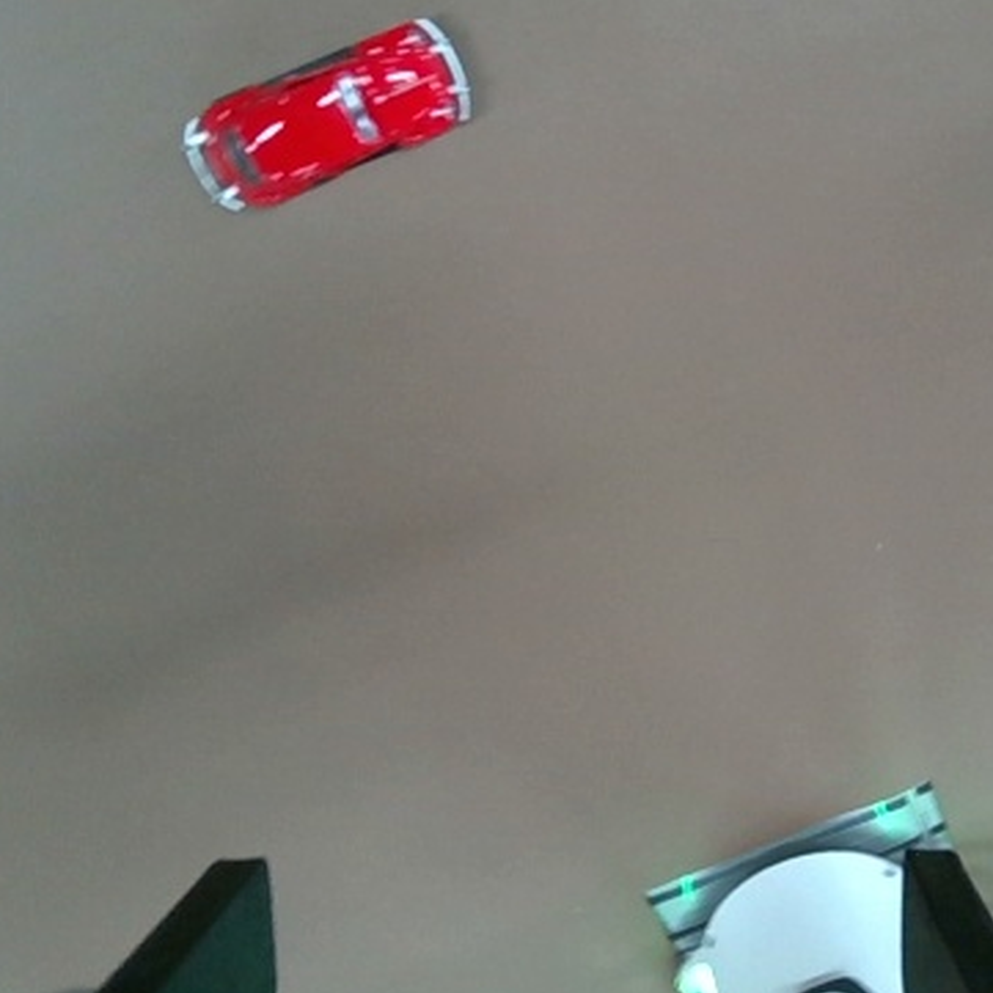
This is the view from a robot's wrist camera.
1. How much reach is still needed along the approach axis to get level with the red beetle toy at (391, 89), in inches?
11.3 in
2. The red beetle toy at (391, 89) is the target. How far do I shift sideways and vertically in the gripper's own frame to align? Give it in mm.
100 mm left; 194 mm up
